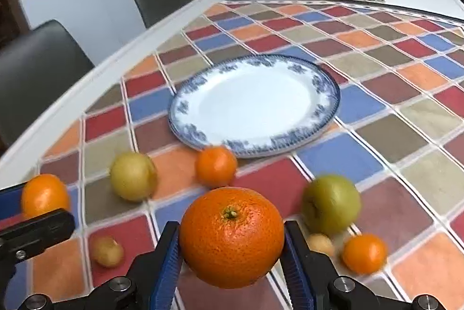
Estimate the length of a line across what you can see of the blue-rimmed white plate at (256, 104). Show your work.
Real size ≈ 21.2 cm
Edges: (169, 109), (339, 102)
Apparent size = sqrt((339 - 169)^2 + (109 - 102)^2) = 170 px
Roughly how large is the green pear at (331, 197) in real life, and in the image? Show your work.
Real size ≈ 4.5 cm
Edges: (331, 174), (331, 235)
Apparent size = 235 - 174 = 61 px
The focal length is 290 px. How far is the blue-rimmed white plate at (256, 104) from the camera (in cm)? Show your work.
Depth = focal length * real size / apparent size = 290 * 21.2 / 170 = 36.2 cm
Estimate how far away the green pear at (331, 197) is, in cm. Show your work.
Depth = focal length * real size / apparent size = 290 * 4.5 / 61 = 21.4 cm
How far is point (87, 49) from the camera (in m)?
1.04
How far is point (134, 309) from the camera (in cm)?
6.8
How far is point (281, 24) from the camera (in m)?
0.57
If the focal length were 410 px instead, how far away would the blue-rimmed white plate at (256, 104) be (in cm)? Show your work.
Depth = focal length * real size / apparent size = 410 * 21.2 / 170 = 51.1 cm
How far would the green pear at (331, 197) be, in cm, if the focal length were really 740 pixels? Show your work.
Depth = focal length * real size / apparent size = 740 * 4.5 / 61 = 54.6 cm
